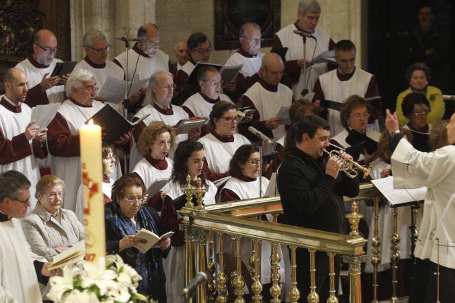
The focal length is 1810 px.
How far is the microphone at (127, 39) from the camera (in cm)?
1909.4
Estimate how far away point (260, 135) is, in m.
15.73
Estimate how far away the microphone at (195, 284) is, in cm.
620.7
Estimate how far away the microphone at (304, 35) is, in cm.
1968.7
